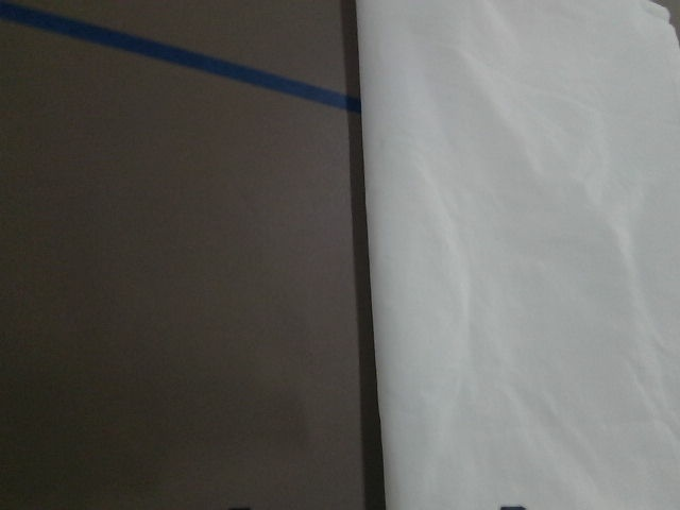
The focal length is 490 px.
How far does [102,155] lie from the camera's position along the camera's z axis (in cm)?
21.2

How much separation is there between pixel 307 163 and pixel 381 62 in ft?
0.292

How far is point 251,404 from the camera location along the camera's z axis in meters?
0.203

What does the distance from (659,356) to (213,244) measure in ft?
0.886

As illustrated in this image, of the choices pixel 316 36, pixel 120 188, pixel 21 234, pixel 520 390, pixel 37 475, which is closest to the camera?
pixel 37 475

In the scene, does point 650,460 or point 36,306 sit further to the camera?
point 650,460

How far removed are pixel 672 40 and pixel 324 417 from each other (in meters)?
0.454

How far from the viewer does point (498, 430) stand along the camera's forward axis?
0.242 meters

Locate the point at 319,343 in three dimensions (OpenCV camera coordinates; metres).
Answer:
(-0.010, 0.039, 0.223)

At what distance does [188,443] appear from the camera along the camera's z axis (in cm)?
19.0

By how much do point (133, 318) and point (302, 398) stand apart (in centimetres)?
7.7

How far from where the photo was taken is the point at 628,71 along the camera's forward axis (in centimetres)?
38.9

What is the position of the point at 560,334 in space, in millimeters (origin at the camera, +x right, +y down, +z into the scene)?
(123, 43, 276)

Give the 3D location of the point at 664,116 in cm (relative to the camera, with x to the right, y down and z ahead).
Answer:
(25.5, -11.2, 38.7)

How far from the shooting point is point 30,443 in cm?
17.1

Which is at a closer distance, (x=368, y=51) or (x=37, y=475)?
(x=37, y=475)

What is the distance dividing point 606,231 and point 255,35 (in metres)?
0.244

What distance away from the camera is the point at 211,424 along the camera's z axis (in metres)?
0.196

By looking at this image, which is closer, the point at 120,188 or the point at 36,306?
the point at 36,306

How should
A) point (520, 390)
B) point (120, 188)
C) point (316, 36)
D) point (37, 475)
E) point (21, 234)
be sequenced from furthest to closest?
point (316, 36) > point (520, 390) > point (120, 188) > point (21, 234) > point (37, 475)

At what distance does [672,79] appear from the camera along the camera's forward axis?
41.1cm

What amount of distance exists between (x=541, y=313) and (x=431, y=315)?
7.1cm

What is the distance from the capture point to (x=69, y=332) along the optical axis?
187 millimetres
